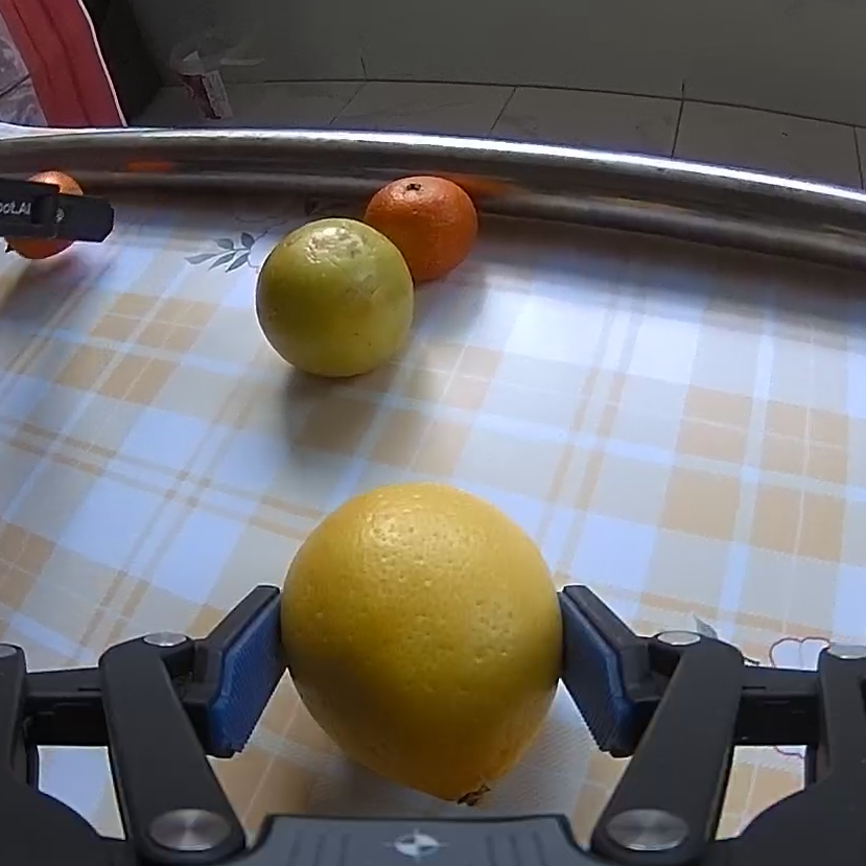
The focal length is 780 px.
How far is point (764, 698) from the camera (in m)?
0.084
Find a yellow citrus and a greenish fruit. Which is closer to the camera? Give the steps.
Yellow citrus: pixel (423, 639), depth ≈ 11.3 cm
Greenish fruit: pixel (334, 297), depth ≈ 21.7 cm
Depths: 11.3 < 21.7
Answer: yellow citrus
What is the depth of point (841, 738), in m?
0.066
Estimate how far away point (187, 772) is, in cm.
6.6
